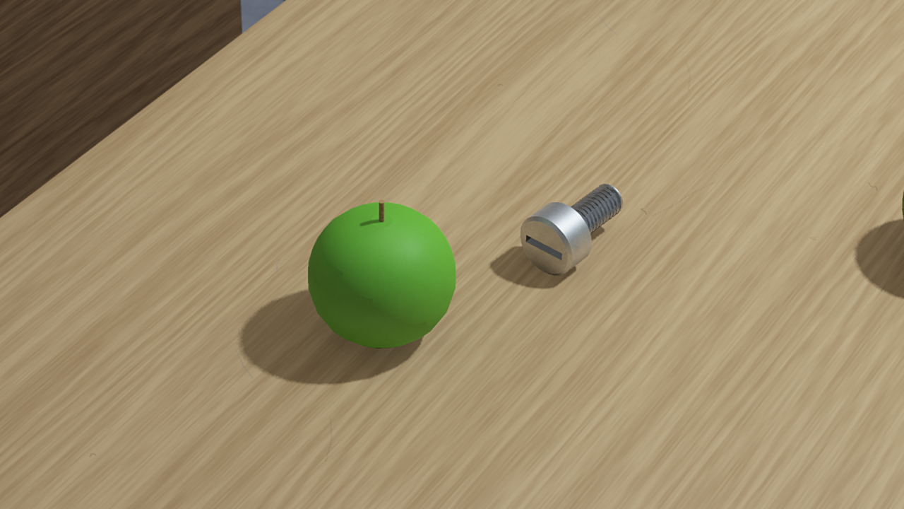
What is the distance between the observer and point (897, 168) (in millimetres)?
1096

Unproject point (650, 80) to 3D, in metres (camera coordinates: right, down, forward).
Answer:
(0.102, -0.089, 1.153)

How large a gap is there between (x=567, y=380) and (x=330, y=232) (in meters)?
0.121

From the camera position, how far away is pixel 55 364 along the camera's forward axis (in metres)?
0.971

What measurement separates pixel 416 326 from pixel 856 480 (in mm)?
196

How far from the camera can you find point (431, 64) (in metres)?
1.162

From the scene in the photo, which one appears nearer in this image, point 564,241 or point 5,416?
point 5,416

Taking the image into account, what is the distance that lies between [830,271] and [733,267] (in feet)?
0.147

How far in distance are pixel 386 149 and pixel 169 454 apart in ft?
0.774

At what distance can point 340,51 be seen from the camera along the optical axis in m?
1.170

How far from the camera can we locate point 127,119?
168.3cm

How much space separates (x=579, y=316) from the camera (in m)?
1.003

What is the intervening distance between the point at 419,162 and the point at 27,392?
0.238 metres

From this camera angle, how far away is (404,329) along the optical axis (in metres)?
0.956

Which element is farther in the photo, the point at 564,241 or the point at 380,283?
the point at 564,241

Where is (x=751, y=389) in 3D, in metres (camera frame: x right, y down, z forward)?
(0.129, 0.058, 0.966)

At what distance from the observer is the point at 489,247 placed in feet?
3.415

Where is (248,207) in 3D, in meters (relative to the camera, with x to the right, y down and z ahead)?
(-0.097, -0.022, 1.062)

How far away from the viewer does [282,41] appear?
3.861 ft
